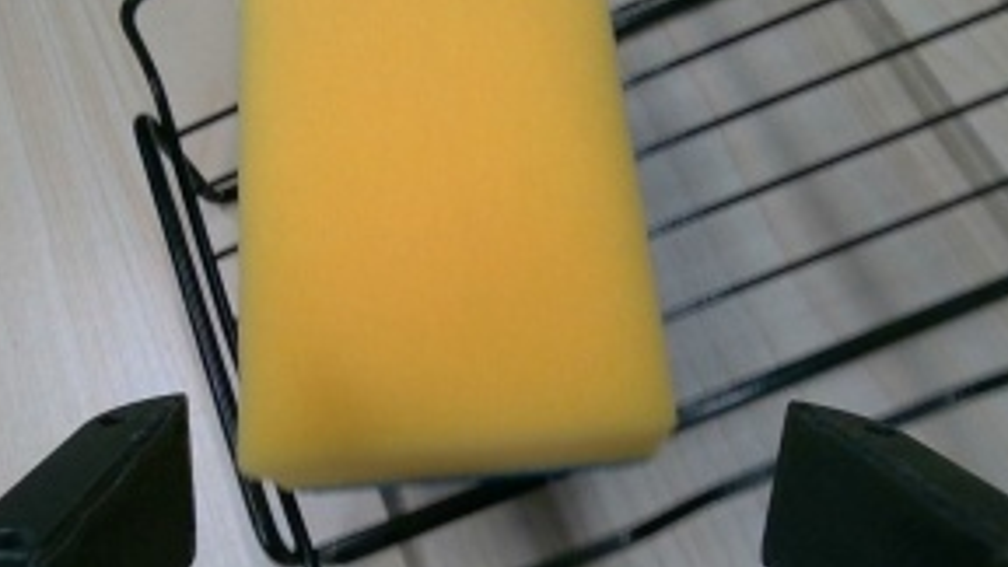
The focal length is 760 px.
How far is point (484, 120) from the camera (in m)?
0.129
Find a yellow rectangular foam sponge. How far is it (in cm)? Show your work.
Position in the image: (453, 337)
Endpoints: (243, 224), (642, 224)
Apparent size = 642 - 243 = 399 px
Real size ≈ 6.6 cm
Depth = focal length · real size / apparent size = 760 · 6.6 / 399 = 12.6 cm
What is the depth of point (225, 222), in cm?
21.3
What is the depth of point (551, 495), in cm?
17.9
